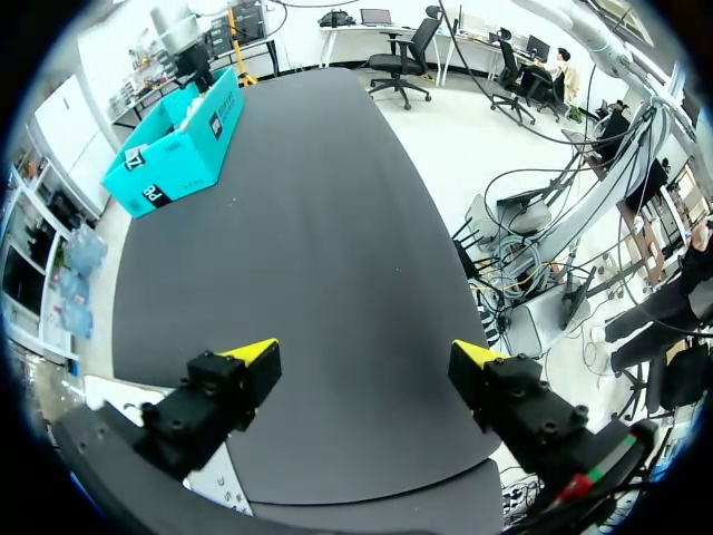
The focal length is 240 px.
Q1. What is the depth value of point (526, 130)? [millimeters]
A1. 1902 mm

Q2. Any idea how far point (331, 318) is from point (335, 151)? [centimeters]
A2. 33.1 cm

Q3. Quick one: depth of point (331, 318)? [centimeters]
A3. 30.0 cm

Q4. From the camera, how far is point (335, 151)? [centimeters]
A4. 44.0 cm

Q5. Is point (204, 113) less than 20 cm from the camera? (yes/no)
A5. no

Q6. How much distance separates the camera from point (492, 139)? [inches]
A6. 68.4 in

